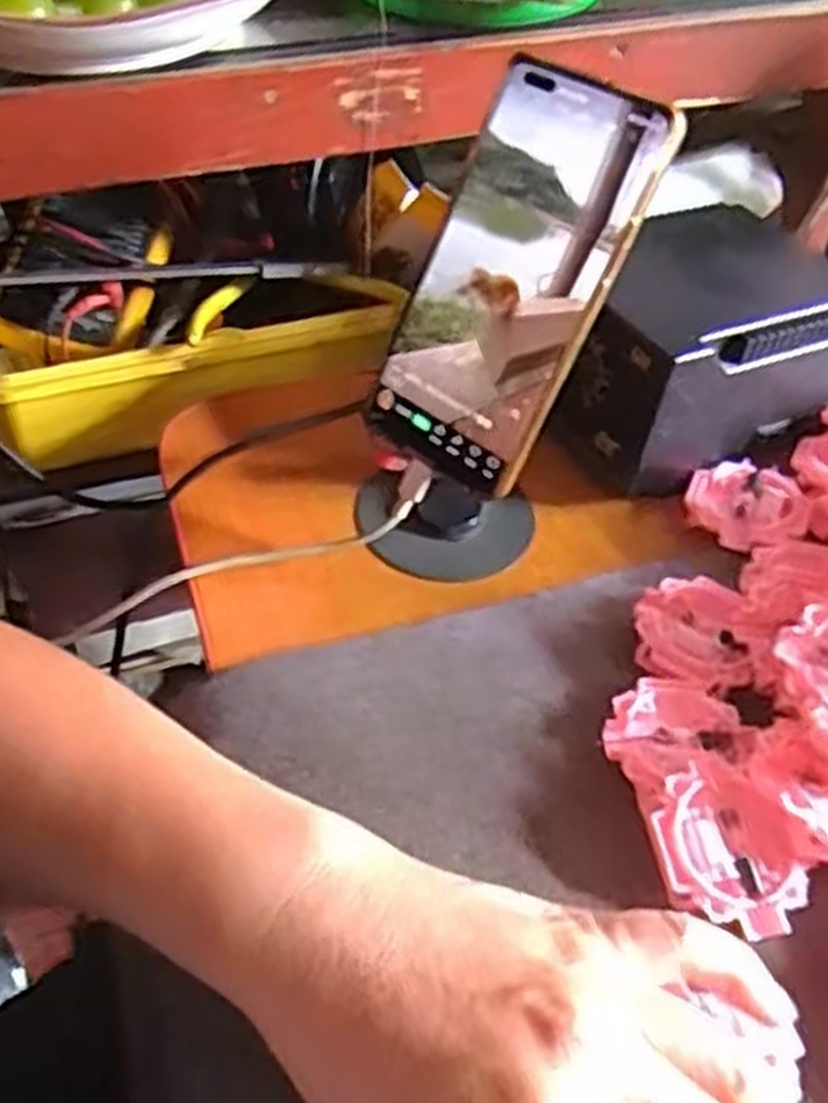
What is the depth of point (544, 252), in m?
0.40
